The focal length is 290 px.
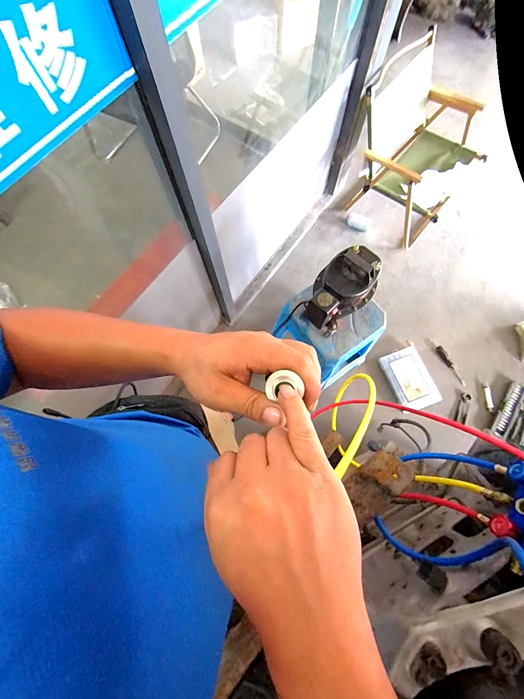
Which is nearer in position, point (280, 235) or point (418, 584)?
point (418, 584)

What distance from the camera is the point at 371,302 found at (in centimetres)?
97.2

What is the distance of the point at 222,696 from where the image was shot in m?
0.448

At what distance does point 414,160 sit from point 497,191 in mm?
588

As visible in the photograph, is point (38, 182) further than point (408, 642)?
Yes

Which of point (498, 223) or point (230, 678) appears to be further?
point (498, 223)

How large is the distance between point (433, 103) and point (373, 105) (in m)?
0.516

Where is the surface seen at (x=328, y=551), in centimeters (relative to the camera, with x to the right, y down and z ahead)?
(3.4, 10.2, 14.6)

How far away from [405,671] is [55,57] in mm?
830

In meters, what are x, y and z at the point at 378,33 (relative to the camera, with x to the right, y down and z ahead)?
(0.398, -1.075, 0.980)

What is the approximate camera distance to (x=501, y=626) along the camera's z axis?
11.73 inches

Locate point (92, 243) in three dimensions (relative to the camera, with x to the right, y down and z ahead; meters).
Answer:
(-0.980, -0.611, 1.660)

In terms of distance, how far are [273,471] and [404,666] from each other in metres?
0.339

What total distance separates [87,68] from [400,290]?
4.974 feet

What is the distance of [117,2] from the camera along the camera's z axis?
0.376 m

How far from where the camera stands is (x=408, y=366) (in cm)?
136.4

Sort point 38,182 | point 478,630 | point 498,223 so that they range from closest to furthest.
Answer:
1. point 478,630
2. point 38,182
3. point 498,223

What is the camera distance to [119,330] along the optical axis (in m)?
0.279

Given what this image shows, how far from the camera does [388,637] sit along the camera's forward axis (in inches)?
12.98

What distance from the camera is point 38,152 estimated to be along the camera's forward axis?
1.344ft

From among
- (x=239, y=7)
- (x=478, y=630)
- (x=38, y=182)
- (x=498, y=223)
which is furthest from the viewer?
(x=239, y=7)

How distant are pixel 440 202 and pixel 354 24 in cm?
83.7

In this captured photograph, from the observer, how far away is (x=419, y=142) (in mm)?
1528
